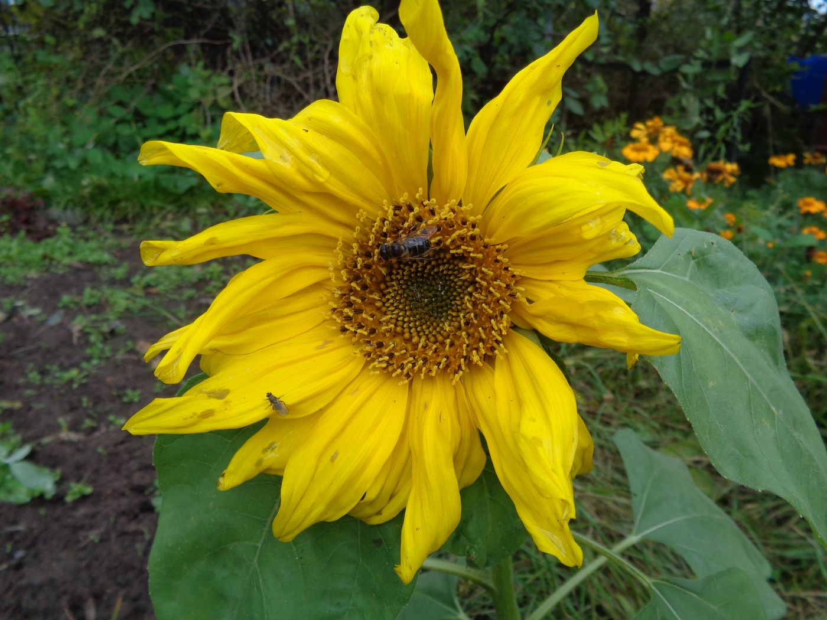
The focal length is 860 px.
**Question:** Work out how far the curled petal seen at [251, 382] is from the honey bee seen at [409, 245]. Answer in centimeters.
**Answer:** 4.7 centimeters.

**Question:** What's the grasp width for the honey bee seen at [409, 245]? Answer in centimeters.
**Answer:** 0.5 centimeters.

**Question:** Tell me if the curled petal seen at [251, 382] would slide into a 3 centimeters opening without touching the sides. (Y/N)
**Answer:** Y.

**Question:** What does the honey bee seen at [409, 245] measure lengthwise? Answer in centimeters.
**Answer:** 1.4 centimeters.

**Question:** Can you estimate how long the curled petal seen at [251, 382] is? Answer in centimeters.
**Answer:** 5.2 centimeters.

